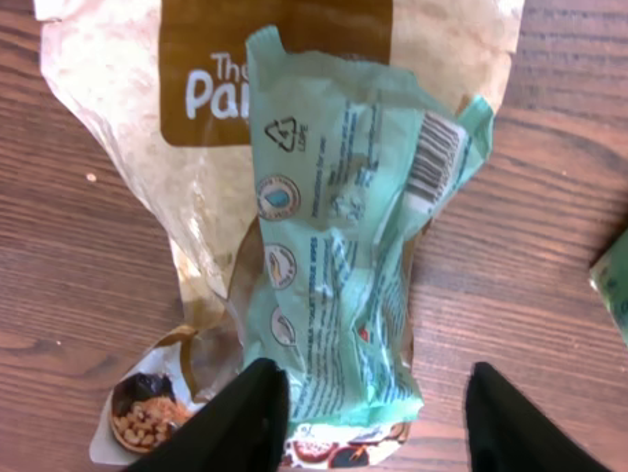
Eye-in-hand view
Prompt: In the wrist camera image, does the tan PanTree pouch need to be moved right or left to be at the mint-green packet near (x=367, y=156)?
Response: right

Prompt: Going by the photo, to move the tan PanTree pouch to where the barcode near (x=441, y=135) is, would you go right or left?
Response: right

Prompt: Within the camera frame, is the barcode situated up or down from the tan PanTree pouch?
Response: down

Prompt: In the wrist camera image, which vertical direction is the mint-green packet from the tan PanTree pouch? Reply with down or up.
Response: down

